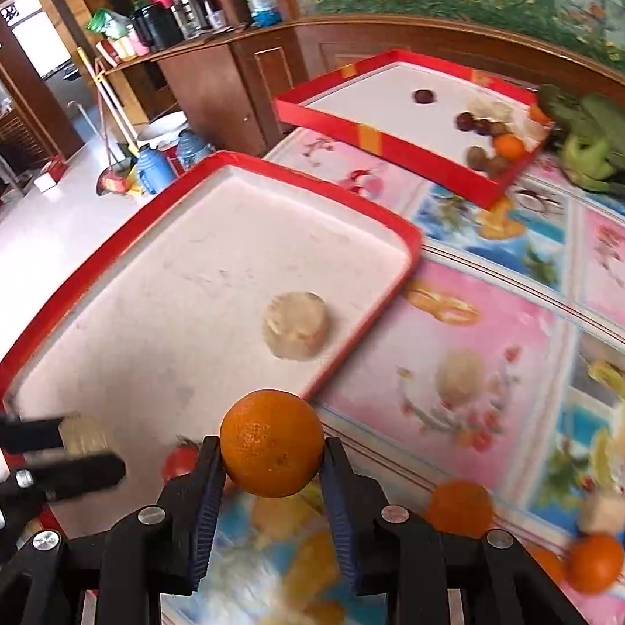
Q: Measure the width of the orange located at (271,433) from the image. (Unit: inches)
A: About 1.3 inches
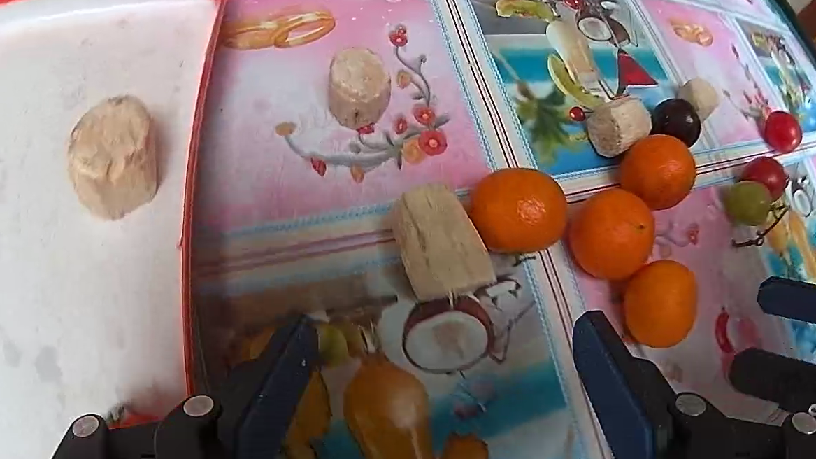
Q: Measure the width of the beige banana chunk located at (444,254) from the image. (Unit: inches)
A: About 1.0 inches
